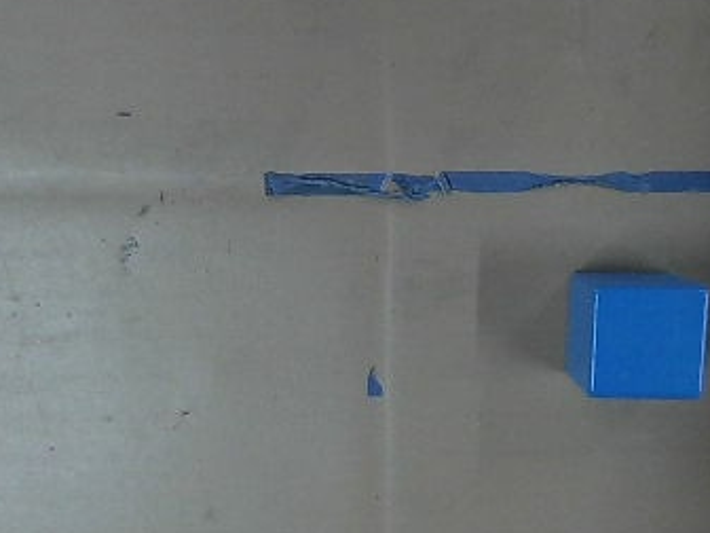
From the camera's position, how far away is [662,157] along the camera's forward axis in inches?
17.98

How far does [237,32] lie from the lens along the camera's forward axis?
452mm

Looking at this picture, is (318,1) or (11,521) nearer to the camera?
(318,1)

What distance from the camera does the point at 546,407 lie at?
0.470m

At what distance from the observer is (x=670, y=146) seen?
45.6 centimetres

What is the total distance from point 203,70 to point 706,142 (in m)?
0.233

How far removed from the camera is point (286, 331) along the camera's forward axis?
1.534 feet

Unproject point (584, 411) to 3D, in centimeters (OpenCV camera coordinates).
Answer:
(11.1, 7.0, 47.0)

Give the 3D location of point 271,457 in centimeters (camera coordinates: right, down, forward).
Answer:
(-4.1, 9.3, 47.5)

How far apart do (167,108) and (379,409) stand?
6.77 inches

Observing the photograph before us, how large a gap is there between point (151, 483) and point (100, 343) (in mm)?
73

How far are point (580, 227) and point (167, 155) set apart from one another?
19.4 centimetres

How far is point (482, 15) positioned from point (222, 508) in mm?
263

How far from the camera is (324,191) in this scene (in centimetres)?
46.0

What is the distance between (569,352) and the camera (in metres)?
0.462

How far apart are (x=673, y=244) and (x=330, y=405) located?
179mm

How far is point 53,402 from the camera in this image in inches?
18.61

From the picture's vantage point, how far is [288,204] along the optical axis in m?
0.461

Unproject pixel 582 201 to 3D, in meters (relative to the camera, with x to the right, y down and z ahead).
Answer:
(0.106, -0.030, 0.459)
